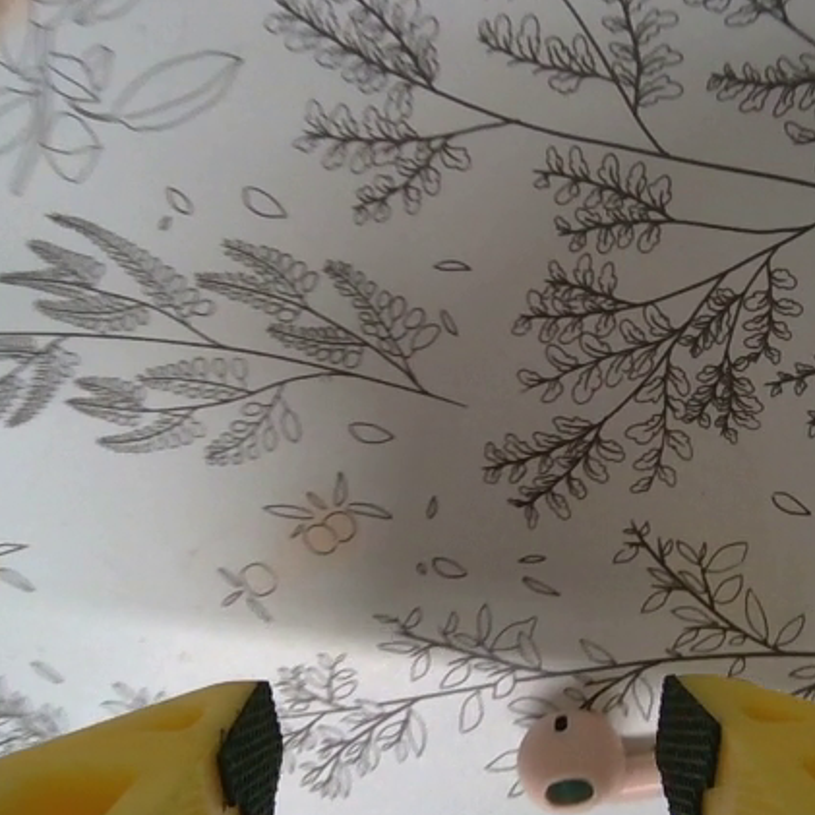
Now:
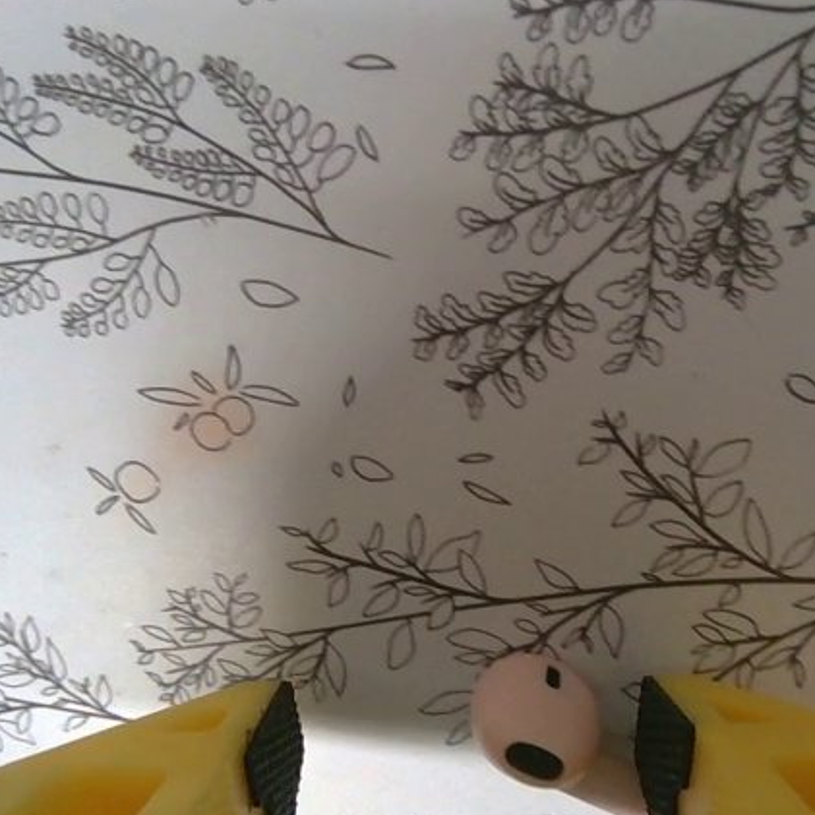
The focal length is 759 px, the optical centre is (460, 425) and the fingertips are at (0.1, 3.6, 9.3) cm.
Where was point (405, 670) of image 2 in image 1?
[474, 733]
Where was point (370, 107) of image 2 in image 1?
[452, 297]
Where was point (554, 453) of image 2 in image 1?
[594, 555]
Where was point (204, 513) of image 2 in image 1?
[311, 604]
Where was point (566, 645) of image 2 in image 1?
[606, 710]
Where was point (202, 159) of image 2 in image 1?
[322, 333]
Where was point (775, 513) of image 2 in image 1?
[769, 600]
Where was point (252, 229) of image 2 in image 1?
[359, 385]
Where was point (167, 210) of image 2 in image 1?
[294, 370]
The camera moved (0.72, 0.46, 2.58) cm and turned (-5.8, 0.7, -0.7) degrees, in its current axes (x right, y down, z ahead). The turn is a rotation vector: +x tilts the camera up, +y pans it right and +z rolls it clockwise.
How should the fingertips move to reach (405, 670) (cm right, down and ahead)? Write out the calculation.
Same point in image 1: (474, 733)
Lens distortion: small
Without the rotation = (474, 733) rotated by (5.8, -0.7, 0.7) degrees = (461, 647)
Disparity in x = 461 − 405 = 56 px
Pixels from centre = 461 − 460 = 1 px
Depth = (focal length × move right − pixels from centre × move ahead) ÷ disparity = (759 × 0.72 − 1 × 2.58) ÷ 56 = (546.48 − 2.58) ÷ 56 = 543.9 ÷ 56 = 9.7 cm
Right of the camera = (x − centre x) × depth ÷ focal length = (405 − 460) × 9.7 ÷ 759 = -0.7 cm
Down from the camera = (y − centre y) × depth ÷ focal length = (670 − 425) × 9.7 ÷ 759 = 3.1 cm
Offset = (right, down, depth) − fingertips = (-0.7, 3.1, 9.7) − (0.1, 3.6, 9.3) = (-0.8, -0.5, 0.4) cm
If I closed now, would that point be between the fingertips? maybe
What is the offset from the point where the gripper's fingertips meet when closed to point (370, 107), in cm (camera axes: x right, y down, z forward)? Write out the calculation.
Same point in image 1: (452, 297)
Lens distortion: small
Without the rotation = (452, 297) rotated by (5.8, -0.7, 0.7) degrees = (445, 216)
Disparity in y = 216 − 107 = 109 px
Pixels from centre = 216 − 425 = -209 px
Depth = (focal length × move down − pixels from centre × move ahead) ÷ disparity = (759 × 0.46 − (-209) × 2.58) ÷ 109 = (349.14 − (-539.22)) ÷ 109 = 888.36 ÷ 109 = 8.2 cm
Right of the camera = (x − centre x) × depth ÷ focal length = (370 − 460) × 8.2 ÷ 759 = -1.0 cm
Down from the camera = (y − centre y) × depth ÷ focal length = (107 − 425) × 8.2 ÷ 759 = -3.4 cm
Offset = (right, down, depth) − fingertips = (-1.0, -3.4, 8.2) − (0.1, 3.6, 9.3) = (-1.1, -7.0, -1.1) cm
If I closed now, would that point be between the fingertips? no
